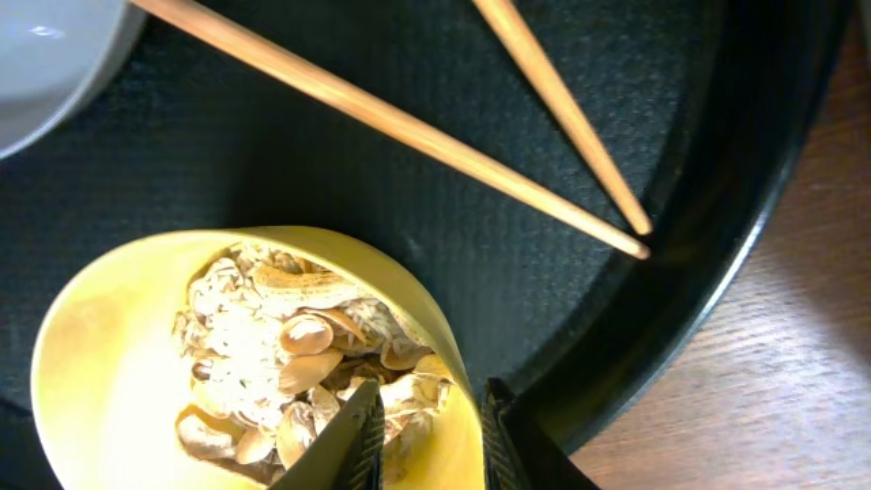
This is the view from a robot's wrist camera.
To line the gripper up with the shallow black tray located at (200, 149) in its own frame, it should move 74 mm to the left and 38 mm up.
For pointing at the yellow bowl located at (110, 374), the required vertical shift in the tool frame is down.
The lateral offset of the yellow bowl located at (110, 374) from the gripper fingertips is 98 mm to the left.
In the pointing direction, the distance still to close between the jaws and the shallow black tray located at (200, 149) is 68 mm.
